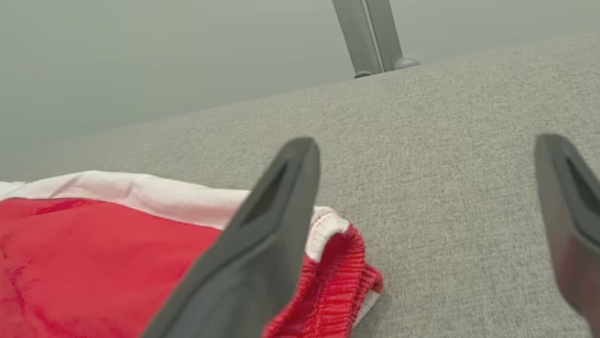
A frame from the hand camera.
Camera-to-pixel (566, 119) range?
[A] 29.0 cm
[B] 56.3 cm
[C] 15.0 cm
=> [A] 29.0 cm
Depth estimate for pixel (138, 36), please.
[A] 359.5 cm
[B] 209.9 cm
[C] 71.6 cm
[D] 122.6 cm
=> [C] 71.6 cm
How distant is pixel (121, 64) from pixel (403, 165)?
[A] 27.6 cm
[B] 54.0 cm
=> [B] 54.0 cm
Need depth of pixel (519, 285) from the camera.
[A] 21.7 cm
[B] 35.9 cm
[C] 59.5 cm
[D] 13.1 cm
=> [A] 21.7 cm
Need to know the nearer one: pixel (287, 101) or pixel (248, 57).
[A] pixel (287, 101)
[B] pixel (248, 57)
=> [A] pixel (287, 101)
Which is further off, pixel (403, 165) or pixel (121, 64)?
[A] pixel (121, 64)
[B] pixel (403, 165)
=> [A] pixel (121, 64)
